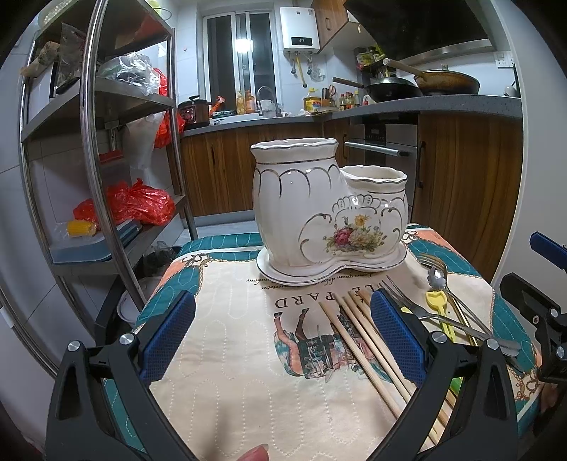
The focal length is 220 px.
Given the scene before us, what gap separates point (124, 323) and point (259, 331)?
668 millimetres

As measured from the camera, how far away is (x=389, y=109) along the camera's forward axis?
625 mm

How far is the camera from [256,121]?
1422 millimetres

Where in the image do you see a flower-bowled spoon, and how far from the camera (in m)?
[436,275], 0.197 m

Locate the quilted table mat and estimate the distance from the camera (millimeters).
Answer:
(226, 355), 160 millimeters

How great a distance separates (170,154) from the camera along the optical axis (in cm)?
145.8

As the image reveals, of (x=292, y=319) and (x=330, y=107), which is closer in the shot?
(x=292, y=319)

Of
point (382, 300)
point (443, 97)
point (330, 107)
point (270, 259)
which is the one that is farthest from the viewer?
point (330, 107)

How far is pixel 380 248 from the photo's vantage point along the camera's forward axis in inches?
8.44

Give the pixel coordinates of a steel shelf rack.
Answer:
[95, 148]

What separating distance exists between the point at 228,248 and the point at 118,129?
3.273ft

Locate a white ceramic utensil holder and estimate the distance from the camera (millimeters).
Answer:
(319,213), 187 millimeters

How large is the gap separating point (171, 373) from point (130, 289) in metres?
0.406

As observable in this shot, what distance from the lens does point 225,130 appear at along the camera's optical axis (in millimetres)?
1433

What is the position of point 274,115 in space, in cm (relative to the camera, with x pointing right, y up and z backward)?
(-5.9, 106.7, -179.9)

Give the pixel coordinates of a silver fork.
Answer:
(416,309)

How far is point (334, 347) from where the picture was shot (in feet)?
0.528

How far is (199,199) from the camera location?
1.638 m

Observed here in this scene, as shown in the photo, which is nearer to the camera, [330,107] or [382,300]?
[382,300]

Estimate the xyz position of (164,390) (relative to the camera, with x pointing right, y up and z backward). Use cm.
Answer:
(-9.3, -12.5, -12.1)

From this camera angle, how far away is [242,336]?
180mm

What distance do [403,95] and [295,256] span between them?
3.938 feet
